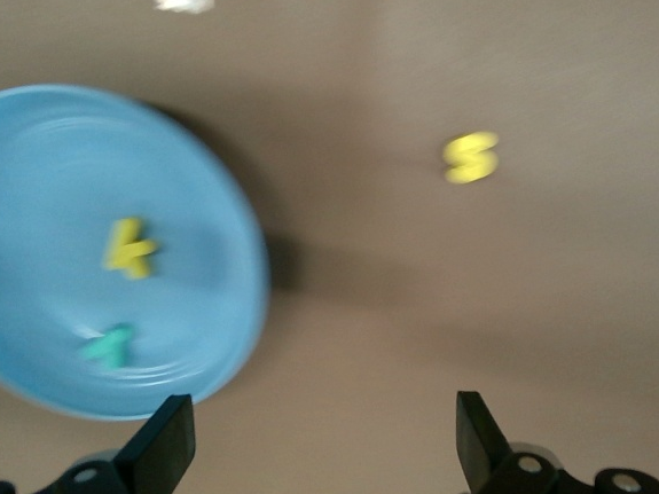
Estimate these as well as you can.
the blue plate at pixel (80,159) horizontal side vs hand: left
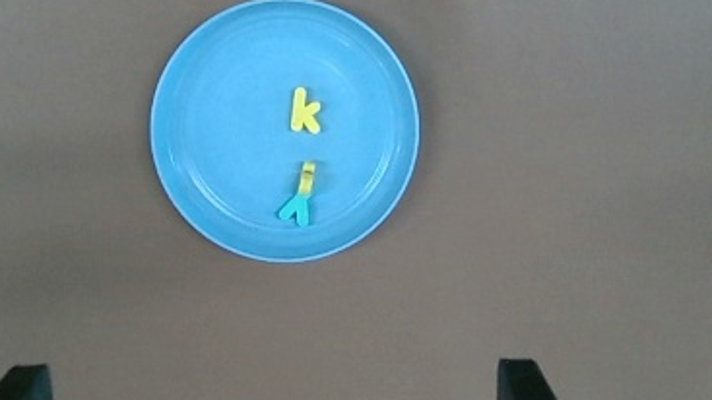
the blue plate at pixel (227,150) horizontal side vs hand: left
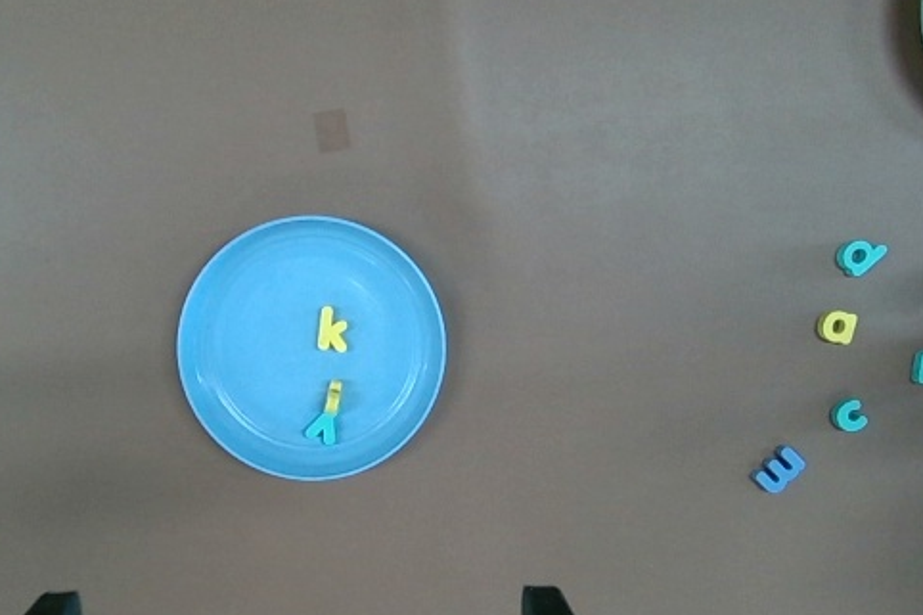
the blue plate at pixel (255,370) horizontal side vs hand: left
